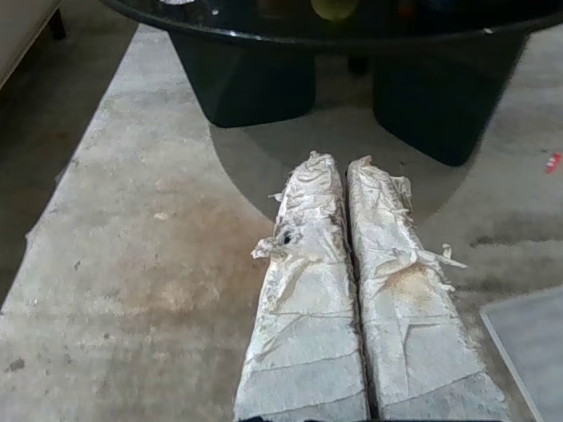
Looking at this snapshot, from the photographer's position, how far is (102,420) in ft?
2.399

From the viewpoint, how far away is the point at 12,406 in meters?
0.757

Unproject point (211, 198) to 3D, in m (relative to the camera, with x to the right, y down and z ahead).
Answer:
(-0.136, -0.023, 1.004)

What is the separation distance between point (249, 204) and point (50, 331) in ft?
1.311

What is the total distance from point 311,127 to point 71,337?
24.73 inches

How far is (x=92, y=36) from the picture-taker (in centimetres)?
147.2

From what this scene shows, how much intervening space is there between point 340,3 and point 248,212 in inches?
17.96

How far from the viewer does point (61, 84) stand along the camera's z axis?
4.328ft

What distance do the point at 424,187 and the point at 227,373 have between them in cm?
49.6

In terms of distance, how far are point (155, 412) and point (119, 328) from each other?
16.0 centimetres

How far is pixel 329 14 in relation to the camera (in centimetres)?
59.8

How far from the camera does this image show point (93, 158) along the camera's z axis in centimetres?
111.9

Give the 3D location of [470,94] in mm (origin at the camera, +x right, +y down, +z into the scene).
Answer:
(319, -197, 859)

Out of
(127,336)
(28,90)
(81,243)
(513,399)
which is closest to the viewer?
(513,399)

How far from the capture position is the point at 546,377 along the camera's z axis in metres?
0.705

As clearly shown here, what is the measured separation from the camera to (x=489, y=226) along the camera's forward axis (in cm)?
89.4

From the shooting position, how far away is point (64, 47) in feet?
4.718

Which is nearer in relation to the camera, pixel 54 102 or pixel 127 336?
pixel 127 336

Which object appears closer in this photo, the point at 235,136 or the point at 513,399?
the point at 513,399

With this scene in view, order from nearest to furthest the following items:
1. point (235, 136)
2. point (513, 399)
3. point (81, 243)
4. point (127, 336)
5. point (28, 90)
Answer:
1. point (513, 399)
2. point (127, 336)
3. point (81, 243)
4. point (235, 136)
5. point (28, 90)

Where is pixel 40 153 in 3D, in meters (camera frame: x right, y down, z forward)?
(-0.529, -0.126, 1.145)

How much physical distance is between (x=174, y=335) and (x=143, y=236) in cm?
22.3

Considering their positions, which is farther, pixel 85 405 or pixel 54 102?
pixel 54 102
